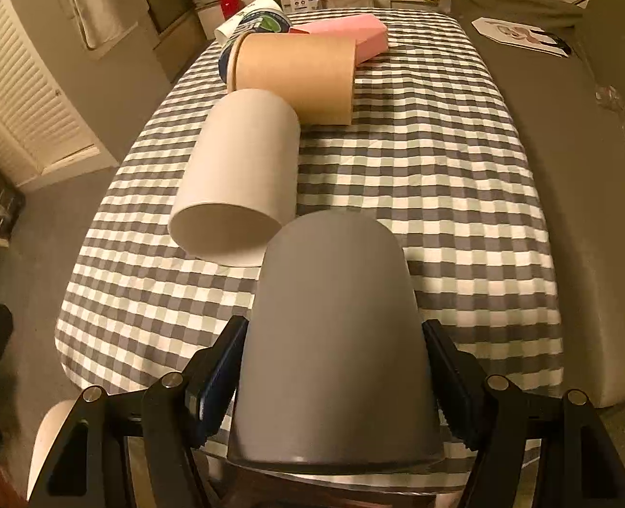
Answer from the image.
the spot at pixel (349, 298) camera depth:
0.09 metres.
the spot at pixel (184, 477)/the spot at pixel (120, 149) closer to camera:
The spot at pixel (184, 477).
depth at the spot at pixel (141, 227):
0.22 metres.
